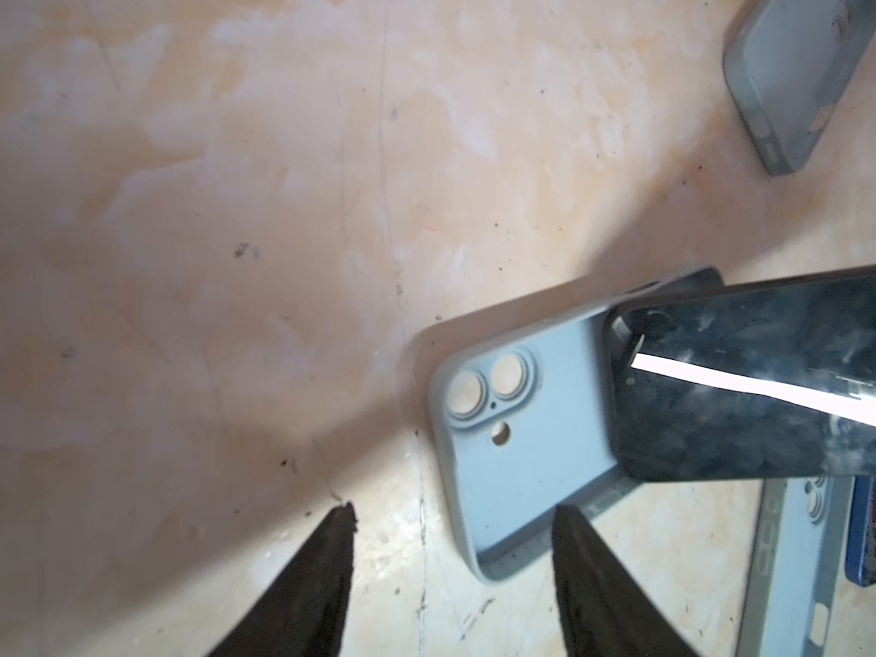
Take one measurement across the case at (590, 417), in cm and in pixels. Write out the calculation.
True size ≈ 7.8 cm
Opposite edges: (553, 316), (620, 497)
Size in pixels = √((620 − 553)² + (497 − 316)²) = 193 px
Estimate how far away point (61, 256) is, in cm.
8.5
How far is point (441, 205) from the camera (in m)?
0.125
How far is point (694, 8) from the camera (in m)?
0.178
